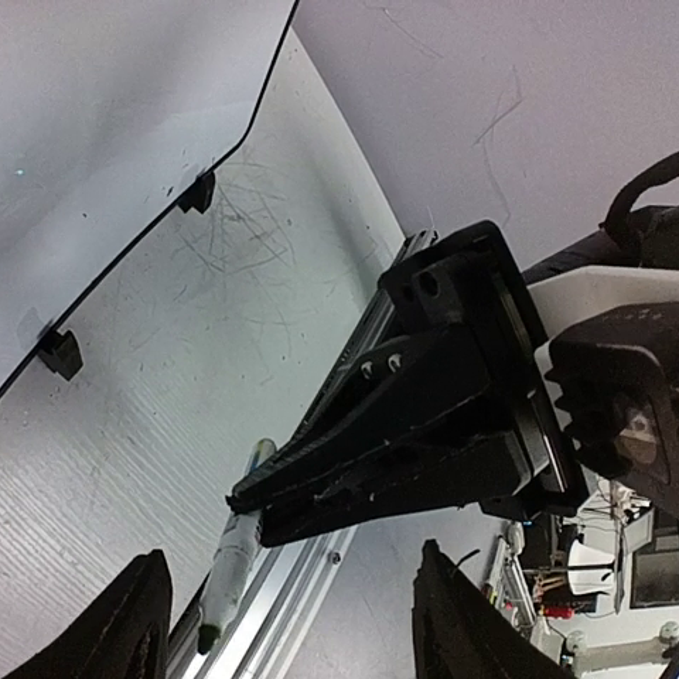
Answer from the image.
The marker near column 238, row 548 is how far from the camera? 12.3 cm
how much sideways and how much vertical for the gripper to target the whiteboard near column 30, row 133 8.5 cm left / 8.8 cm up
Where's the marker near column 238, row 548 relative to the claw, left or right? left
How far forward until the jaws are level with the whiteboard near column 30, row 133? 8.1 cm
